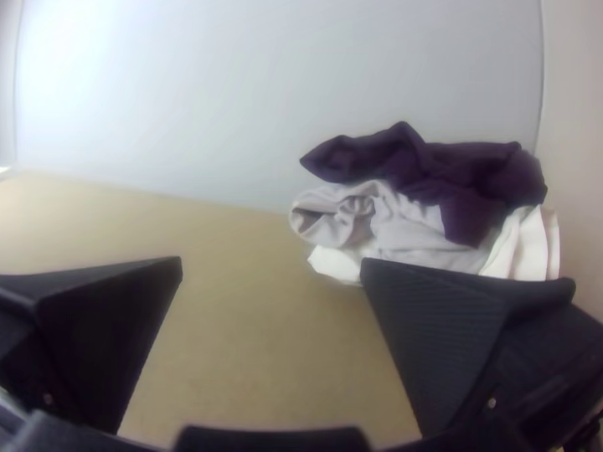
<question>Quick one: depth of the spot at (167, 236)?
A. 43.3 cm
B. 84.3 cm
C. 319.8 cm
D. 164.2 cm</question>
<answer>A.</answer>
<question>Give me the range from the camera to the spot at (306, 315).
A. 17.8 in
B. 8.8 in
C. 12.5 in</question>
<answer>C.</answer>
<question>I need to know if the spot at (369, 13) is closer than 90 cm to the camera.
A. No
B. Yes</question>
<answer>B.</answer>
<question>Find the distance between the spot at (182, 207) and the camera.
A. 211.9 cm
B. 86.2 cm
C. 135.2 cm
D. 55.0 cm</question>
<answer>D.</answer>
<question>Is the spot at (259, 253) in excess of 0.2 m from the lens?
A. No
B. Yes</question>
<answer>B.</answer>
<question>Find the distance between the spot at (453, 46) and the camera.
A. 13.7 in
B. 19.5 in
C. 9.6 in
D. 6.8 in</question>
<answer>B.</answer>
